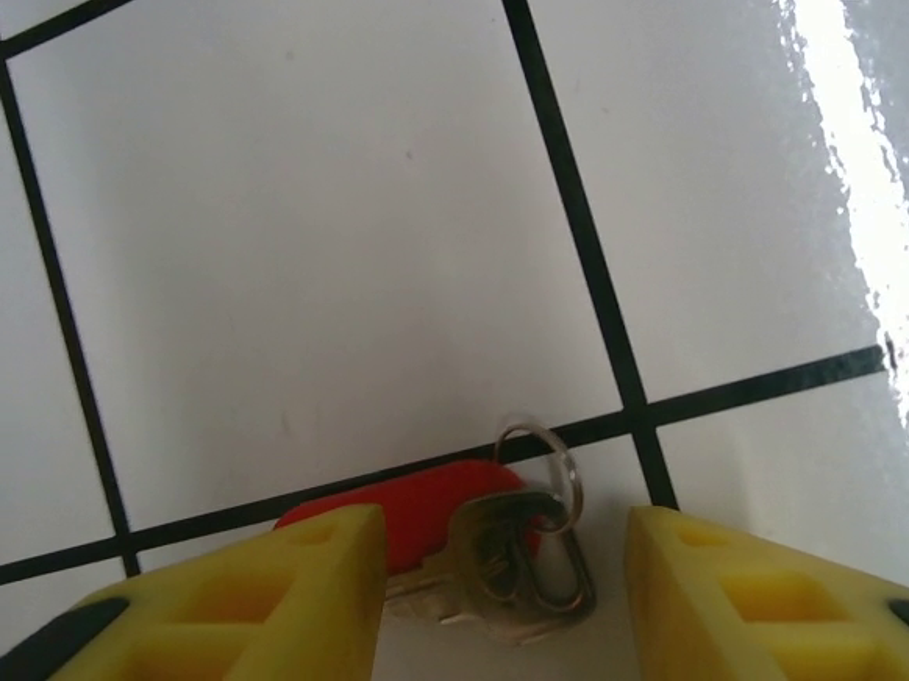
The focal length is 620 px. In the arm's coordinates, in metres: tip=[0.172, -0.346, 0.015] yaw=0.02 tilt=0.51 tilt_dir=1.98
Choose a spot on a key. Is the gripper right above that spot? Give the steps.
Key: at (484, 569)
Going straight down, the gripper lands at: (512, 523)
Gap right in the image ≈ -0.004 m
Gap up in the image ≈ -0.008 m
Image right, in the arm's axes = (cos(yaw), sin(yaw)) = (cos(0.02), sin(0.02)) = (1.000, 0.020)
Image up, in the arm's axes = (-sin(yaw), cos(yaw)) = (-0.020, 1.000)
Move = gap right · image right + gap up · image up = -0.004 · (1.000, 0.020) + (-0.008) · (-0.020, 1.000) = (-0.004, -0.008) m
Goal = tip + move = (0.172, -0.346) + (-0.004, -0.008) = (0.168, -0.354) m
Distance to move = √((-0.004)² + (-0.008)²) = 0.009 m
Lined up (within 0.02 m)? 0.009 < 0.02, so yes
